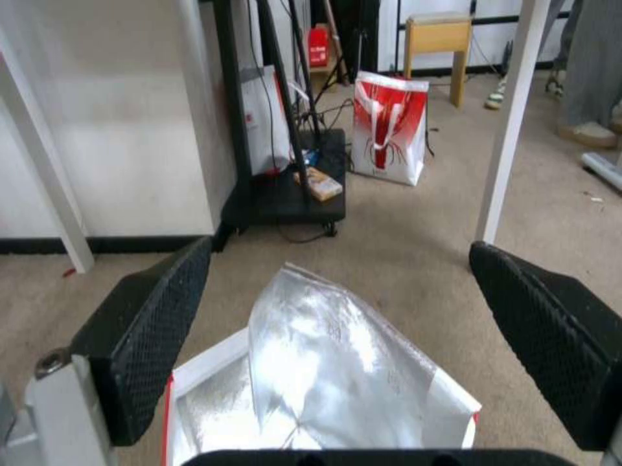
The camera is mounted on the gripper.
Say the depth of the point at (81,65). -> 0.831 m
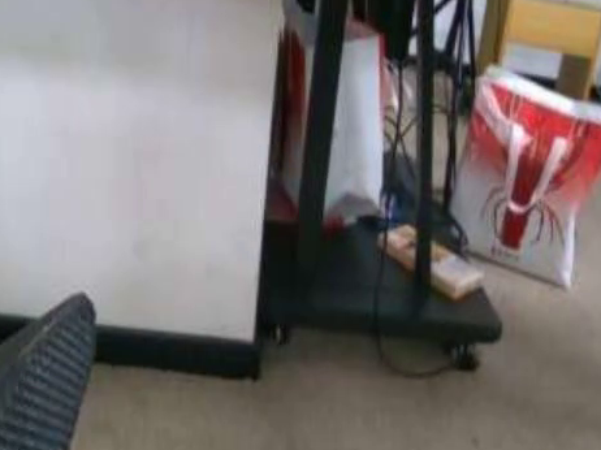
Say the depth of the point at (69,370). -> 0.103 m
